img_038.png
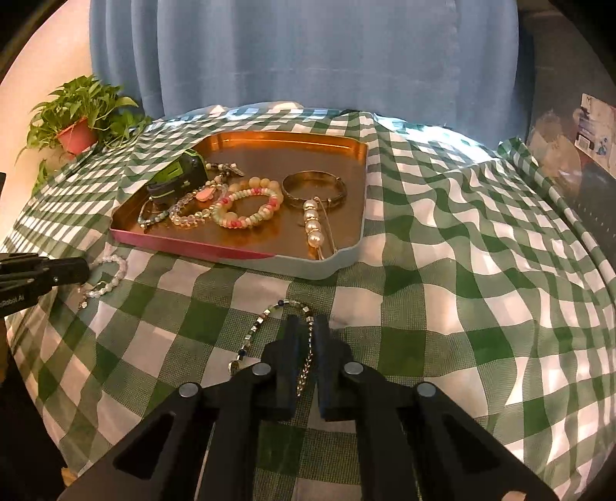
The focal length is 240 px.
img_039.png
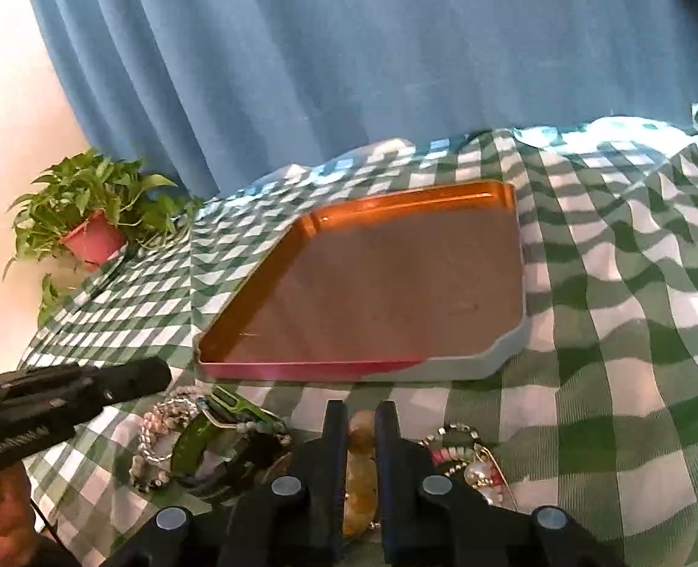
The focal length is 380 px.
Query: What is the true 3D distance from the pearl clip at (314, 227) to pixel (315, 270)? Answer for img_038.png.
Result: 0.042 m.
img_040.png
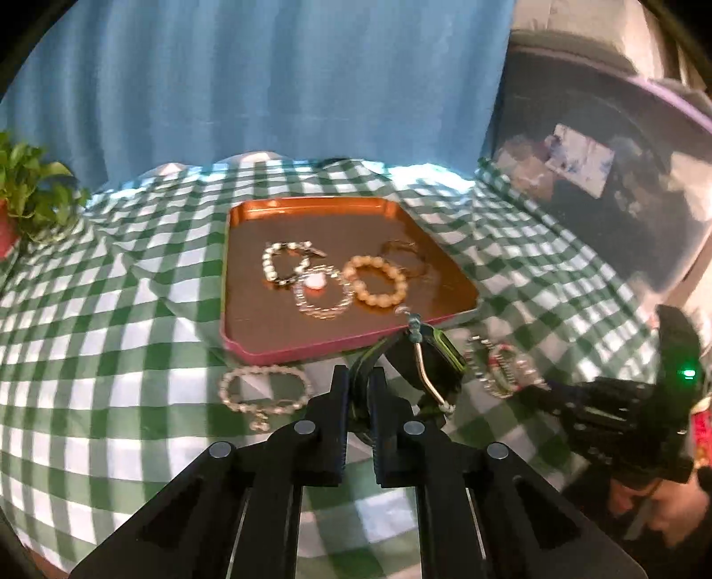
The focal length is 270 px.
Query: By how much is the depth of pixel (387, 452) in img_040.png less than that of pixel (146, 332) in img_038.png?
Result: 0.056 m.
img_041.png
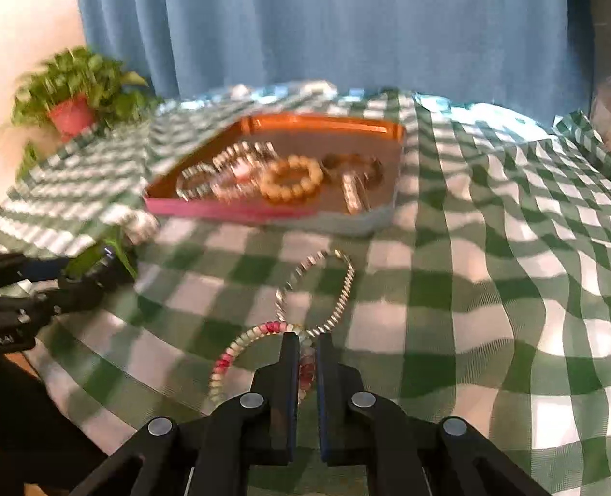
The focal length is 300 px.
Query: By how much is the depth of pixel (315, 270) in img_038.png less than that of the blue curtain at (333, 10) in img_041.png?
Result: 0.275 m.
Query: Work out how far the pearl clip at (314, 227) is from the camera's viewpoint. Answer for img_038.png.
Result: 0.171 m.
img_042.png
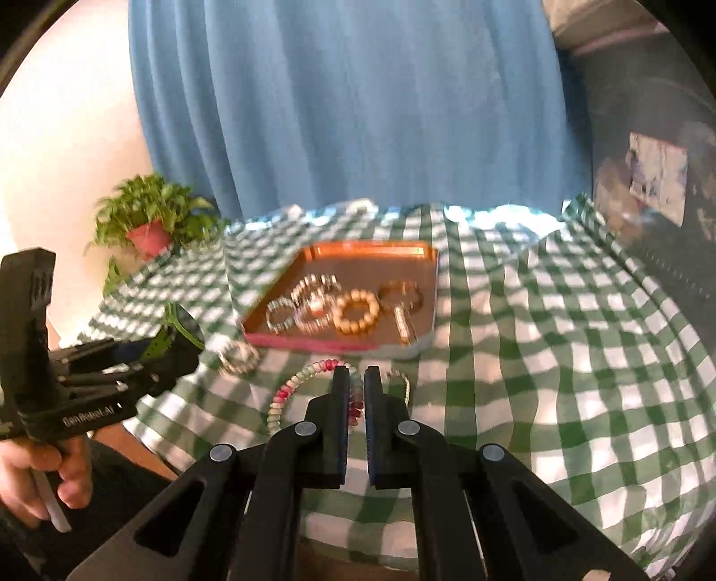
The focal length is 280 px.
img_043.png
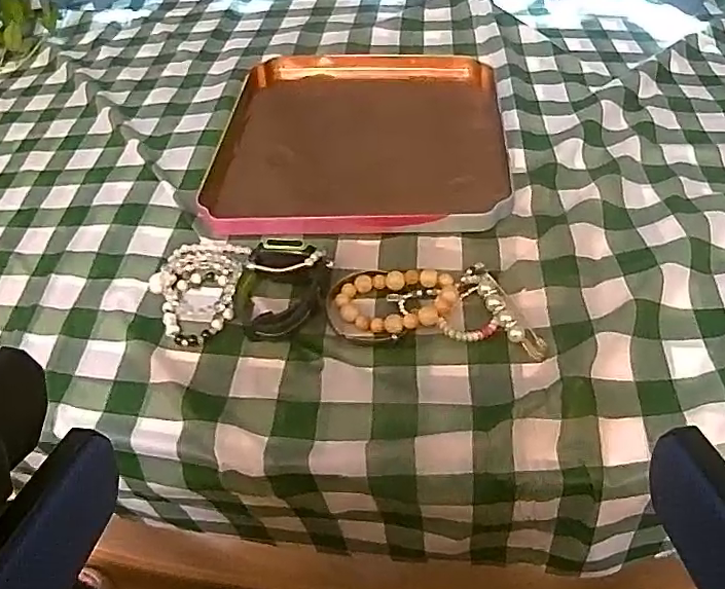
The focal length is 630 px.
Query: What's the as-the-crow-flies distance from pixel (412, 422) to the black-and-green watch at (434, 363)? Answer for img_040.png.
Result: 0.054 m.
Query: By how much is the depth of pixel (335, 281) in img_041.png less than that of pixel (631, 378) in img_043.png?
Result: 0.191 m.
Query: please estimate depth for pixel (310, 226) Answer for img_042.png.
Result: 0.661 m.
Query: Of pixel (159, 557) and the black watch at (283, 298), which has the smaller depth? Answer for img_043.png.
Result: The black watch at (283, 298).
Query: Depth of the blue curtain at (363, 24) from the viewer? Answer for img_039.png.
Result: 0.465 m.
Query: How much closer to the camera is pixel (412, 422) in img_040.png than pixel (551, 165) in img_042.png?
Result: 0.328 m.
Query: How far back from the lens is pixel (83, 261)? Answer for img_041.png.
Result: 0.176 m.
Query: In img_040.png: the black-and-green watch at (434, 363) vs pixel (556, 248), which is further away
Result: Pixel (556, 248).
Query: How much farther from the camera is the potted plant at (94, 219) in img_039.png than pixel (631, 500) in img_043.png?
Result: 0.303 m.
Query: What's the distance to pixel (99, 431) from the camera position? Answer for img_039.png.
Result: 0.268 m.
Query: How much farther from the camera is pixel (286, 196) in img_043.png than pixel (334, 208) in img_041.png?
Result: 0.269 m.
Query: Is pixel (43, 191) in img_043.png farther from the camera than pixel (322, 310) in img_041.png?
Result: Yes.
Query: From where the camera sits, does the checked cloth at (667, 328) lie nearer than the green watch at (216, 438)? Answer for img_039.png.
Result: Yes.
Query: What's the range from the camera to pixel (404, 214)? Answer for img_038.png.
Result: 0.197 m.
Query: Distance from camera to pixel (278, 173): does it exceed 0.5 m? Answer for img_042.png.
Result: Yes.
